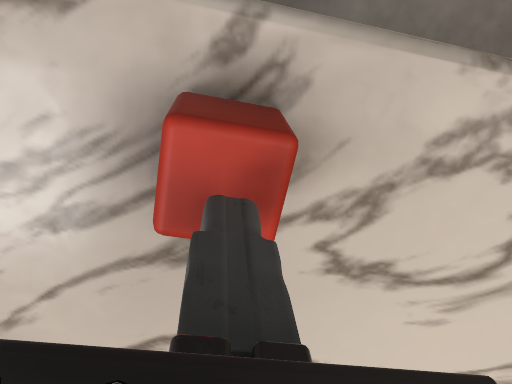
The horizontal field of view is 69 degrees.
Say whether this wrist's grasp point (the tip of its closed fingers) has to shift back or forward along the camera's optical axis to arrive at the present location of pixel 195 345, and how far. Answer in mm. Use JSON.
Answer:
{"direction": "back", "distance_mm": 77}

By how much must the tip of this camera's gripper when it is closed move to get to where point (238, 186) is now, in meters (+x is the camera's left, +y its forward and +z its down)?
(-0.004, 0.014, -0.017)

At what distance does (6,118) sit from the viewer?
204 millimetres

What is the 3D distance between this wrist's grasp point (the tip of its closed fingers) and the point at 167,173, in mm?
36

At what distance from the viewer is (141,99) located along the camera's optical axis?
20.6cm

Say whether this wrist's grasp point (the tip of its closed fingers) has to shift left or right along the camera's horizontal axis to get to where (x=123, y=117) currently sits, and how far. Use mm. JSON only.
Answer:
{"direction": "left", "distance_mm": 62}

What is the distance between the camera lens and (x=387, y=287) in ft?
0.91

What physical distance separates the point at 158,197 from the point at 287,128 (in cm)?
6.6

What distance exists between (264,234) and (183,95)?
3.22 inches

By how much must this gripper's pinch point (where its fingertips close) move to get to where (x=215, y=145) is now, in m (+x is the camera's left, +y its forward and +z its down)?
(0.005, 0.005, -0.034)

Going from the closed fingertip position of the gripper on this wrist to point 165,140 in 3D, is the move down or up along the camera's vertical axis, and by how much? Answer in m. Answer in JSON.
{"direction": "up", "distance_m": 0.036}

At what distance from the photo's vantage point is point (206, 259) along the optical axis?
0.10 meters

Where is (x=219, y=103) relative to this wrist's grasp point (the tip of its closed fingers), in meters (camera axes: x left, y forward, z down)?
(0.007, 0.036, -0.059)

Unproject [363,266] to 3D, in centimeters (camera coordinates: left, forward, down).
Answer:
(-7.7, 26.6, 5.3)

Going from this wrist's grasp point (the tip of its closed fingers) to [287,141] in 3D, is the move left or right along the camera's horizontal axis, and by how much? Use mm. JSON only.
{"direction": "right", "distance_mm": 25}

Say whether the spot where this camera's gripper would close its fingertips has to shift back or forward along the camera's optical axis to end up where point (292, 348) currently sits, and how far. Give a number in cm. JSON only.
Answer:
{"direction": "back", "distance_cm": 7.3}

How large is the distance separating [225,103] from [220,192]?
5.2cm

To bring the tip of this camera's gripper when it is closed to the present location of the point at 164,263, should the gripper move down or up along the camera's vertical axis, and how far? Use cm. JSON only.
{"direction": "down", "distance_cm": 3.4}

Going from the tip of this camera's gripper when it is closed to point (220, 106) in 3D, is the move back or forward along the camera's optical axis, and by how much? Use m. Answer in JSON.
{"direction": "forward", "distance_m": 0.030}

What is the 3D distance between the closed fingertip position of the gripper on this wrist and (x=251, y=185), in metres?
0.03
